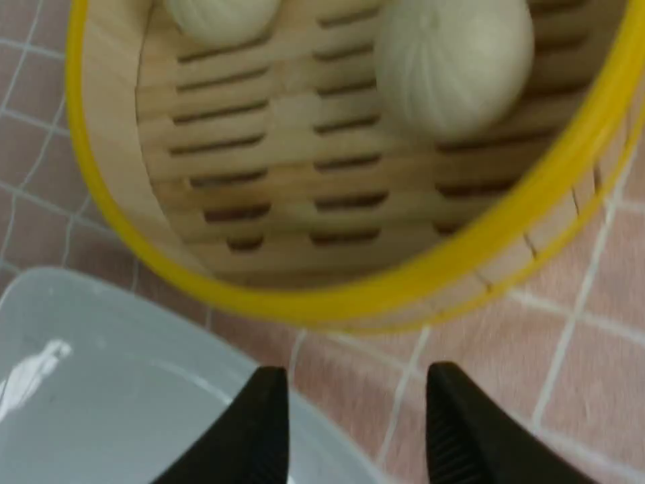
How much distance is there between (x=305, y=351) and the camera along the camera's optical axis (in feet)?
0.839

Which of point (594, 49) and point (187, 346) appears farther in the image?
point (187, 346)

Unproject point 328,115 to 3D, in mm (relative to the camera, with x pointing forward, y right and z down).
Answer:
(246, 3, -51)

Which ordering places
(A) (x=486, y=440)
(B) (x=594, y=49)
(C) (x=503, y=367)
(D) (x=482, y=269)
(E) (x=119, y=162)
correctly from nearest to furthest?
1. (A) (x=486, y=440)
2. (D) (x=482, y=269)
3. (B) (x=594, y=49)
4. (C) (x=503, y=367)
5. (E) (x=119, y=162)

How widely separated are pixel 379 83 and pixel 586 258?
96mm

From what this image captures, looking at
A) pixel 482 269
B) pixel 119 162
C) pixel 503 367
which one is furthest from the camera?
pixel 119 162

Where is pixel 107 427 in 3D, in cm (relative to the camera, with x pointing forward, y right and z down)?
(28.6, -10.0, 8.7)

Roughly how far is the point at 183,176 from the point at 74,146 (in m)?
0.046

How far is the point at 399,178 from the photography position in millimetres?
226

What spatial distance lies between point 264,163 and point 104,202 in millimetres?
65

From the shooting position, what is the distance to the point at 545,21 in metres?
0.210

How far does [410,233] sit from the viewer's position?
218 millimetres

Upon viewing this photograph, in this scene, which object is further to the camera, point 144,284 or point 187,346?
point 144,284

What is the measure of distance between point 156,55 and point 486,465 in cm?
25.8

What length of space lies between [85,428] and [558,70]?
25.6 centimetres

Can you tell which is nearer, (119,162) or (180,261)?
(180,261)

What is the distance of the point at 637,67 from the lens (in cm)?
16.5

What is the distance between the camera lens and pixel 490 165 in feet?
0.689

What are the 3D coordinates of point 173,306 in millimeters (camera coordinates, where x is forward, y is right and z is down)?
(290, -71, 31)

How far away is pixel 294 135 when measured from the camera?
0.251m

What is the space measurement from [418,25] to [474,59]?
0.072ft

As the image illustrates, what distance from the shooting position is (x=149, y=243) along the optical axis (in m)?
0.233

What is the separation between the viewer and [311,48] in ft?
0.840
